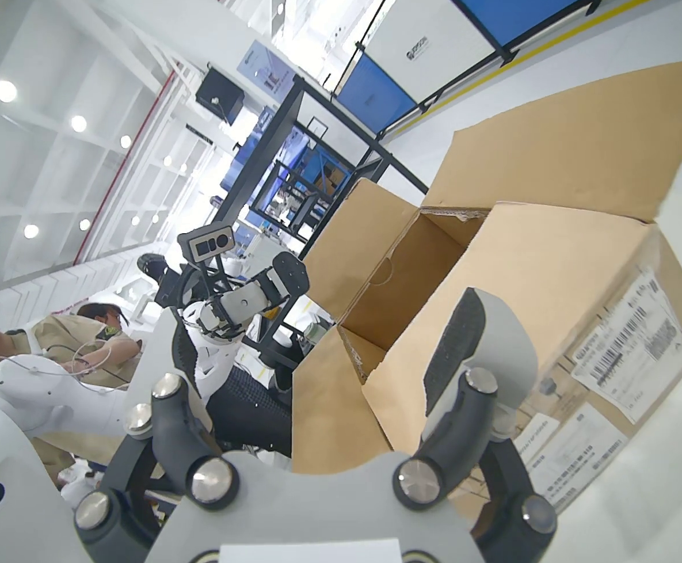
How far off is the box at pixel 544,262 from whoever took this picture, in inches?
Around 7.8 inches
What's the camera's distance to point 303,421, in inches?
Around 14.3 inches
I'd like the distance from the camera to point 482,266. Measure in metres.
Around 0.242 metres
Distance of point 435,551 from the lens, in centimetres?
Around 4.9 centimetres
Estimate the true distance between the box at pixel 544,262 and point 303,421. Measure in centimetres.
Around 32.1 centimetres
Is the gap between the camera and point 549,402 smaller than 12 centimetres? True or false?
False
